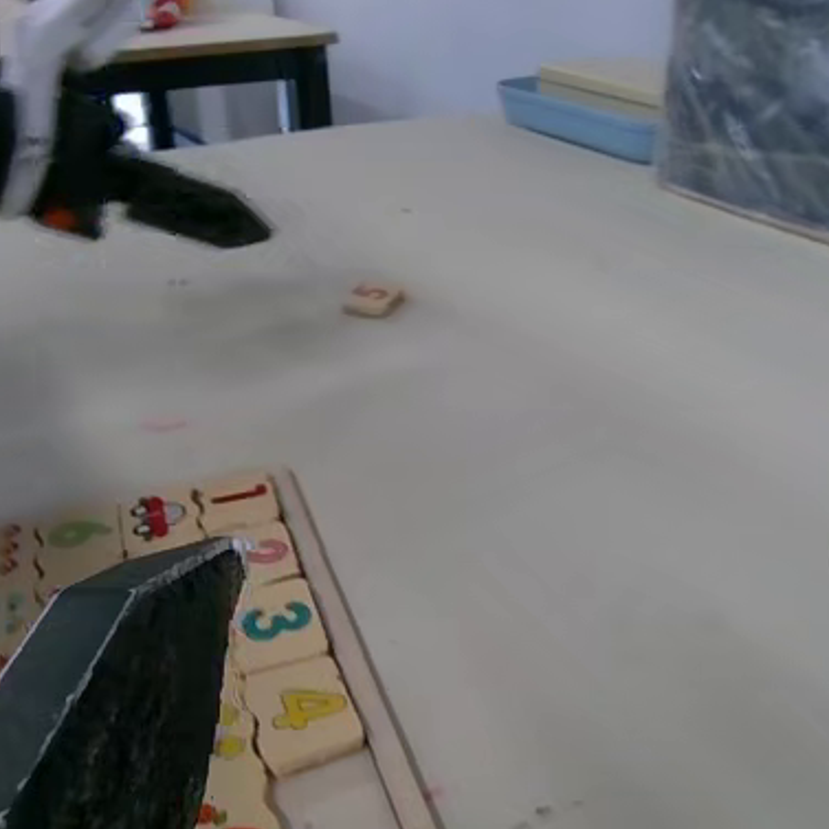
how wide would u say the small wooden tile @ (308, 722) is 2.6 cm
How far is the small wooden tile @ (308, 722) from me, looking through this camera? 23.5 cm
